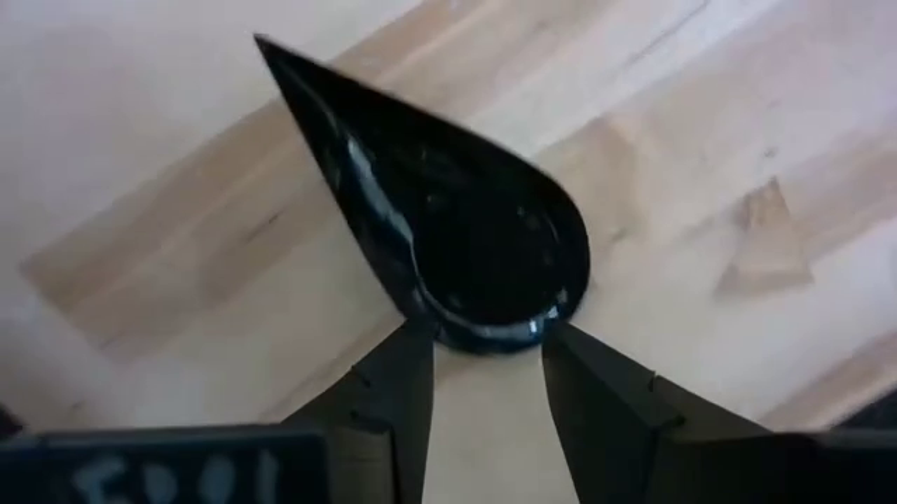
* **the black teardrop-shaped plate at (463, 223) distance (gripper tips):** 2.8 cm.
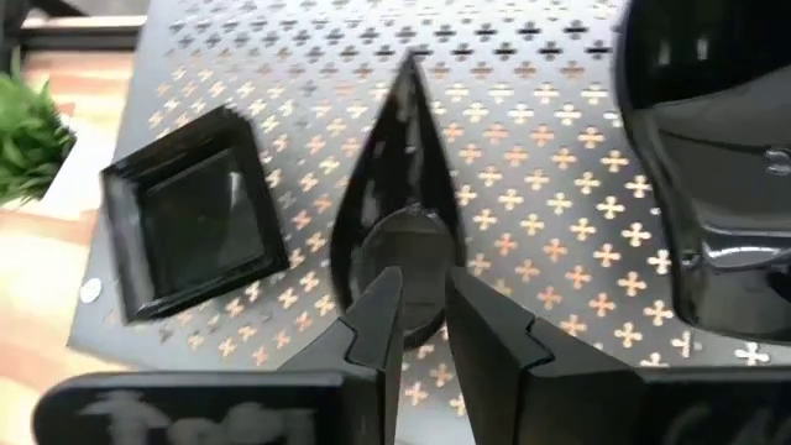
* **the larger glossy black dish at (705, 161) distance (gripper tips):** 9.0 cm.
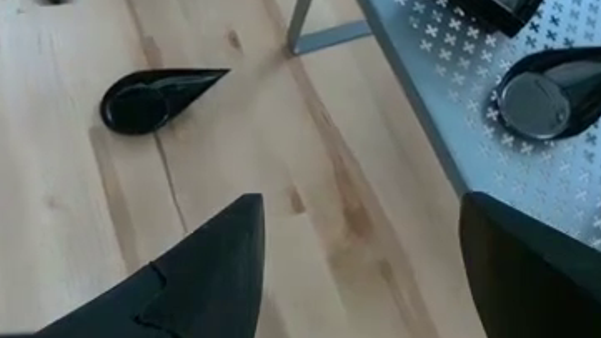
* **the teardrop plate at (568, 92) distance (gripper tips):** 22.2 cm.
